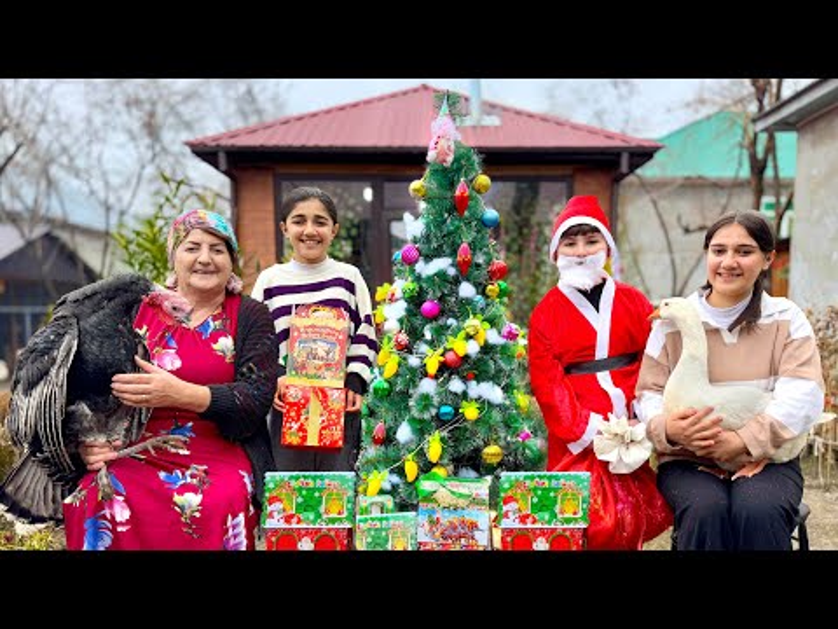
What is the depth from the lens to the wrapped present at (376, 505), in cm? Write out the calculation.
Edge pixels: (356, 506), (395, 505)
Real size across the line of sight ≈ 15.0 cm
Size in pixels = sqrt((395 - 356)^2 + (506 - 505)^2) = 39 px
Focal length ≈ 640 px
Depth = focal length * real size / size in pixels = 640 * 15.0 / 39 = 246.2 cm
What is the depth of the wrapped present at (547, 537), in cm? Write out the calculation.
Edge pixels: (499, 539), (584, 539)
Real size across the line of sight ≈ 31.5 cm
Size in pixels = 584 - 499 = 85 px
Depth = focal length * real size / size in pixels = 640 * 31.5 / 85 = 237.2 cm
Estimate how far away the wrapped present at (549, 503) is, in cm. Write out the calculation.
Edge pixels: (498, 499), (589, 500)
Real size across the line of sight ≈ 33.9 cm
Size in pixels = sqrt((589 - 498)^2 + (500 - 499)^2) = 91 px
Depth = focal length * real size / size in pixels = 640 * 33.9 / 91 = 238.4 cm
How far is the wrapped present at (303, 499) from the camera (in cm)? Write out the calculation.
Edge pixels: (263, 499), (355, 499)
Real size across the line of sight ≈ 34.0 cm
Size in pixels = 355 - 263 = 92 px
Depth = focal length * real size / size in pixels = 640 * 34.0 / 92 = 236.5 cm
